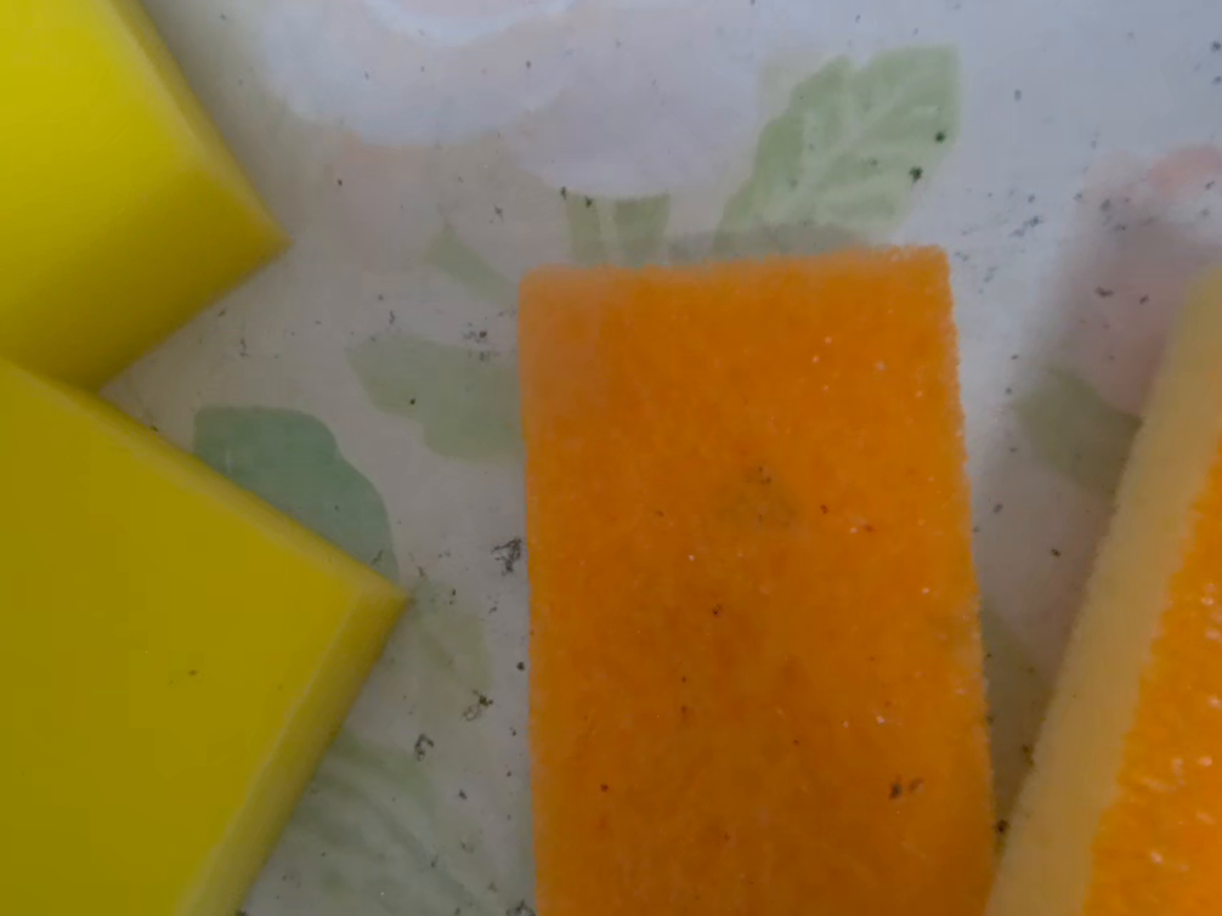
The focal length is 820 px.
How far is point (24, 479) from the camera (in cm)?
12.5
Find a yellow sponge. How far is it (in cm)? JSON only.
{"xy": [55, 722], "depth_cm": 12.2}
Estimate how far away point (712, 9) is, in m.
0.151
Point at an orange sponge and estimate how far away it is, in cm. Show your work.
Pixel: (759, 747)
Edge pixels: (531, 682), (981, 669)
Apparent size = sqrt((981 - 531)^2 + (682 - 669)^2) = 450 px
Actual size: about 6.6 cm
Distance from the camera = focal length * actual size / apparent size = 820 * 6.6 / 450 = 12.0 cm
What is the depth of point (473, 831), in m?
0.141
